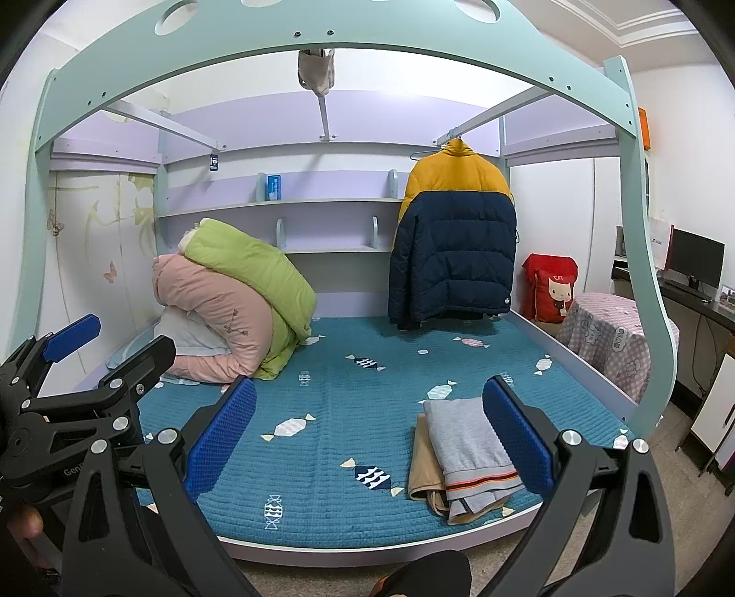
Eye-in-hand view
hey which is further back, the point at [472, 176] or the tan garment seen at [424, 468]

point at [472, 176]

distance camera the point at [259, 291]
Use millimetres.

951

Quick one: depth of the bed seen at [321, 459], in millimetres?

621

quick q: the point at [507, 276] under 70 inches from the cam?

yes

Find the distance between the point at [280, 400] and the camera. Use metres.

0.846

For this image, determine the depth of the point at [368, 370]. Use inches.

40.4

